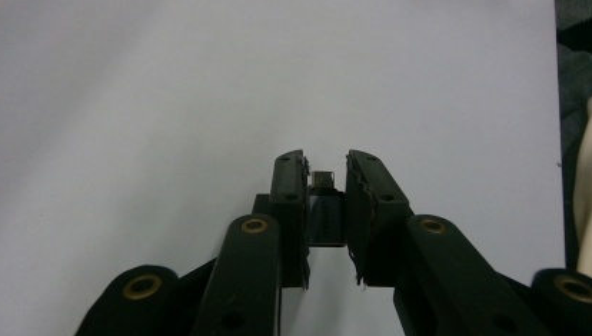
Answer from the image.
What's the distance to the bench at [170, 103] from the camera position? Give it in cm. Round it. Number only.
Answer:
16
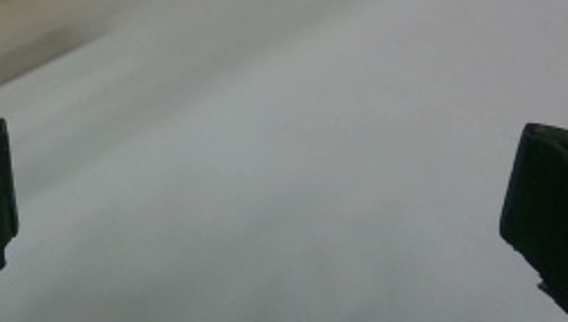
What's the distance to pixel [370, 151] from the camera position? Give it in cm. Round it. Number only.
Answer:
21
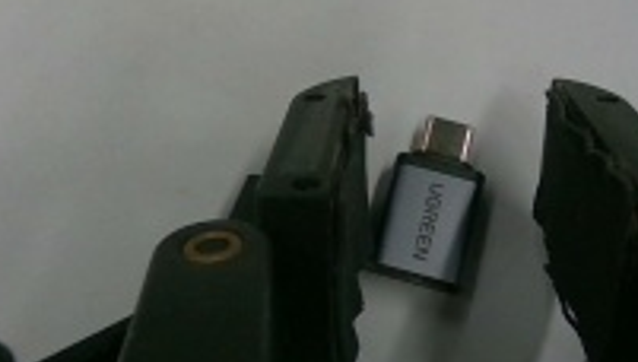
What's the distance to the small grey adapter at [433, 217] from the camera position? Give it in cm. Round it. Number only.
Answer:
10
